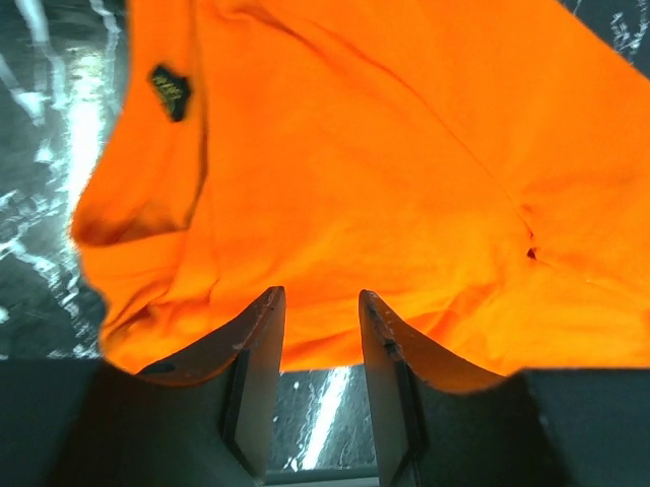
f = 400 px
**Question:** To get the small dark tag @ [170, 90] more centred, should the arm rotate the camera a bit left?
1: yes
2: no
**Answer:** 1

**Question:** If someone said the camera shows the small dark tag @ [170, 90] on the gripper's left, would you agree or disagree?
1: agree
2: disagree
**Answer:** 1

